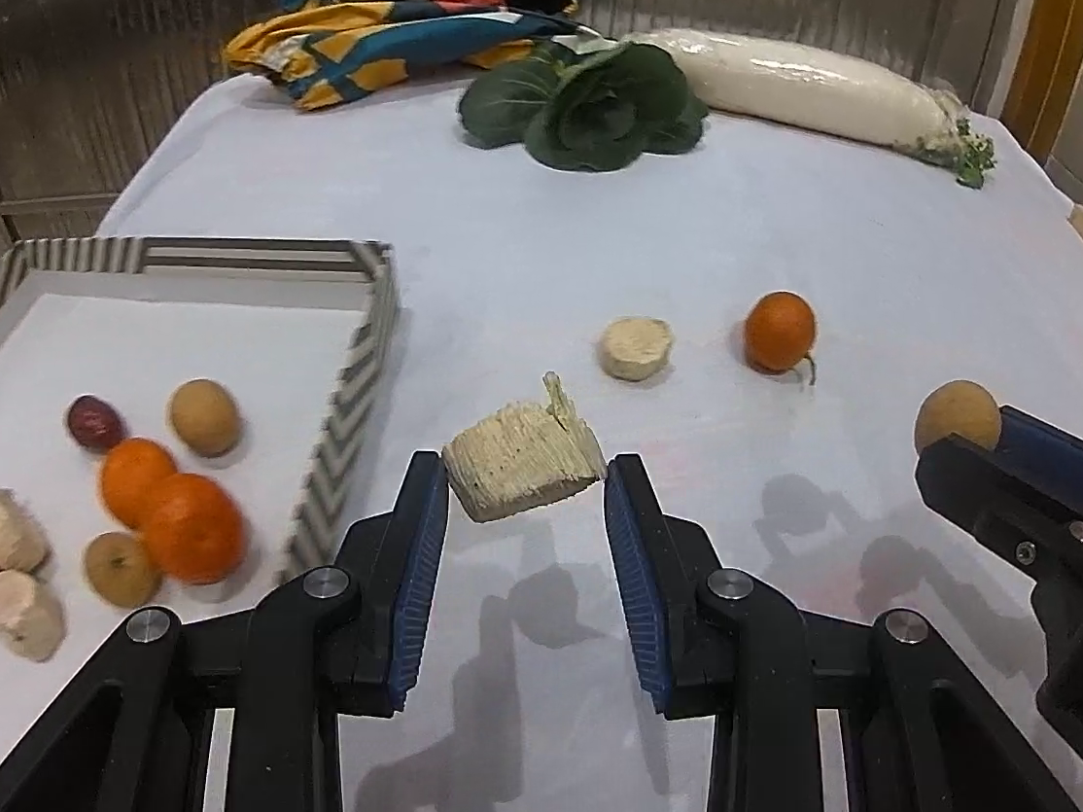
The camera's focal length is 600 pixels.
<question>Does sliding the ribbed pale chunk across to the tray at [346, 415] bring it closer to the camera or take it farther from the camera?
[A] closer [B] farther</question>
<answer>B</answer>
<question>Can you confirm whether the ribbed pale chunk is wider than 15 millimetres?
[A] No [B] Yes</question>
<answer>B</answer>
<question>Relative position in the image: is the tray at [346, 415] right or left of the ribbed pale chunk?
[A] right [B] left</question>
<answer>B</answer>
